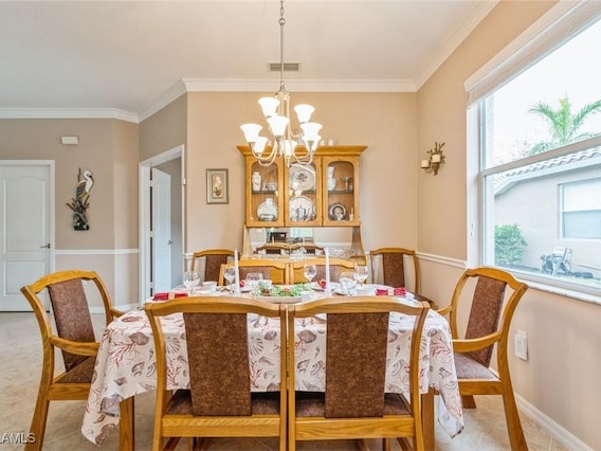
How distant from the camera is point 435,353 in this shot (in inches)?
53.5

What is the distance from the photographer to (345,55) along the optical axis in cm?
306

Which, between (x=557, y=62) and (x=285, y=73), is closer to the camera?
(x=557, y=62)

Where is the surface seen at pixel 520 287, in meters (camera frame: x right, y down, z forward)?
(1.00, 0.28, 1.47)

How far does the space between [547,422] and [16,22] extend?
4.59 metres

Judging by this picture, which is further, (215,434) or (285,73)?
(285,73)

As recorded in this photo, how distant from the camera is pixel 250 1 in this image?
7.59ft

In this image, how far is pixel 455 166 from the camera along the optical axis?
2768 millimetres

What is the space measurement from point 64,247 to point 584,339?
17.8 feet

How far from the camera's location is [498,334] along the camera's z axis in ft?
4.99

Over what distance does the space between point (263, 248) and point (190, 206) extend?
0.96m

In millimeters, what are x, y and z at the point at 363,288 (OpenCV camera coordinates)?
(361, 359, 1844)

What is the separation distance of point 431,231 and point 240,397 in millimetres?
2640

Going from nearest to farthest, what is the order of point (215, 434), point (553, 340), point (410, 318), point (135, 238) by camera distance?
point (215, 434) → point (410, 318) → point (553, 340) → point (135, 238)

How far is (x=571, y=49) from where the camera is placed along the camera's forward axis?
173cm

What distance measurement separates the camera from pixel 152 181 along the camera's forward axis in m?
4.71

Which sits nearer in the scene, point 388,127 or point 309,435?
point 309,435

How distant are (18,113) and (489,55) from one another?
5575 millimetres

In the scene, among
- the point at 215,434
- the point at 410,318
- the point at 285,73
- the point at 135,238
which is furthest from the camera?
the point at 135,238

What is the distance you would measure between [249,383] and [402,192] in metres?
2.96

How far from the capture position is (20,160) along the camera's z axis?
4.43 metres

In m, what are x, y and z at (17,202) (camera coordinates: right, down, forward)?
(-3.93, -0.32, 4.50)

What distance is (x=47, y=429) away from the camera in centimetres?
189
